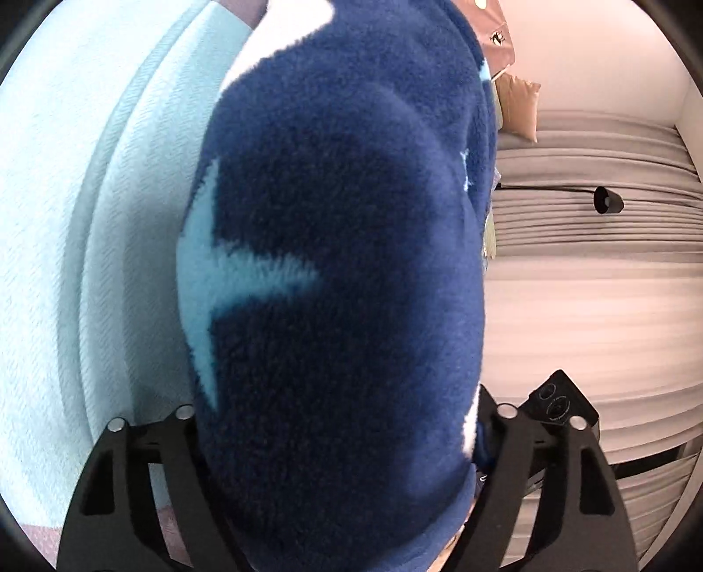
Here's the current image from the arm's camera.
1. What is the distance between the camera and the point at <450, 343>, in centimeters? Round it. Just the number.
6
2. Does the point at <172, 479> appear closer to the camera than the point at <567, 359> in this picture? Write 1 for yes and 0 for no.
1
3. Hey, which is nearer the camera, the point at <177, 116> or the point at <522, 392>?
point at <177, 116>
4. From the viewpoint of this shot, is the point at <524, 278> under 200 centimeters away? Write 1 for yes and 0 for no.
1
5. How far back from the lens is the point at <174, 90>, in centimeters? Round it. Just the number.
7
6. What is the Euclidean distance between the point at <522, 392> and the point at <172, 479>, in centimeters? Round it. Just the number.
139
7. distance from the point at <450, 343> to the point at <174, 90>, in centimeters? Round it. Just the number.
13
